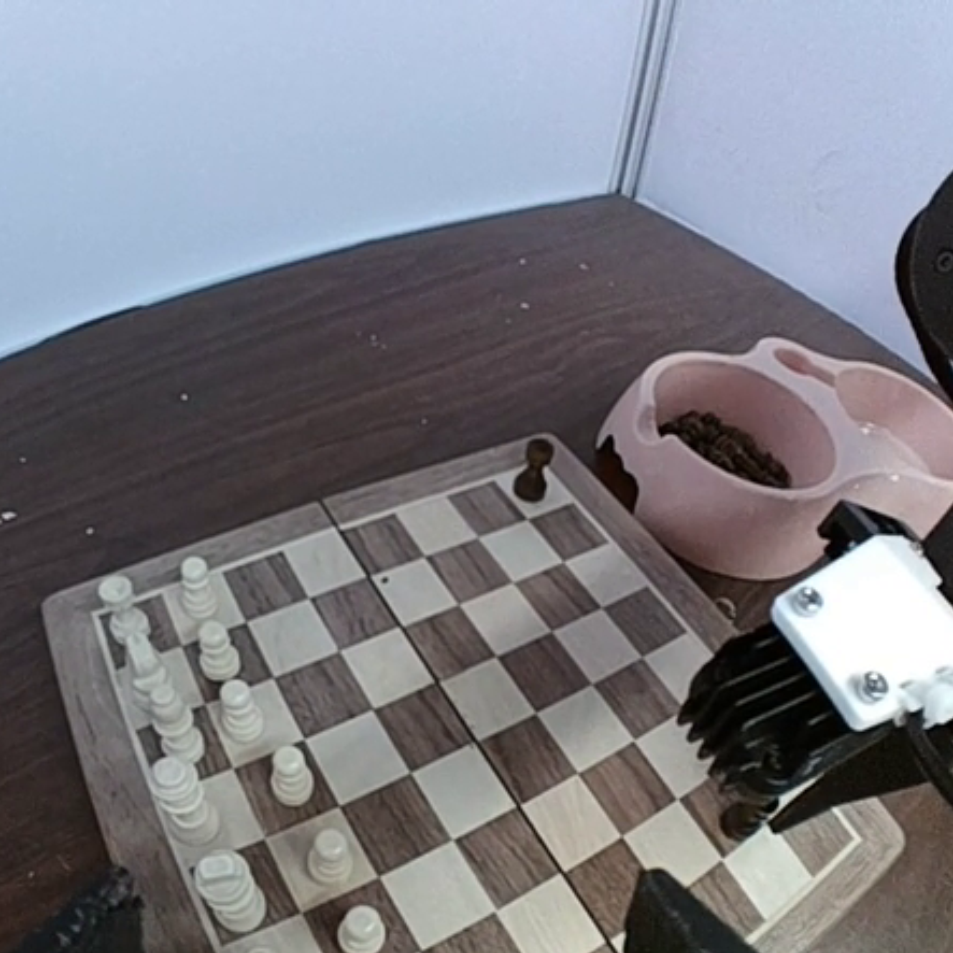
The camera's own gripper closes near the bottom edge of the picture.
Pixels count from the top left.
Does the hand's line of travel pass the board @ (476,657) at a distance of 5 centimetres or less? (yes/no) no
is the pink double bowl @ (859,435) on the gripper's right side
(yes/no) yes
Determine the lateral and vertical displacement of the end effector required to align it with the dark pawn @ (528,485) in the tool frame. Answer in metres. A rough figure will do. 0.07 to the right, then 0.04 down
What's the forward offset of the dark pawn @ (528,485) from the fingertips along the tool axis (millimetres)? 277
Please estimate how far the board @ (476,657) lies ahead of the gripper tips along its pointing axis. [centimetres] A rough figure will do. 19
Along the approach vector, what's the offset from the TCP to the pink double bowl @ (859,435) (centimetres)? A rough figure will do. 32
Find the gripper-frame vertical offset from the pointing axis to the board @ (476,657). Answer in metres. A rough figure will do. 0.08 down
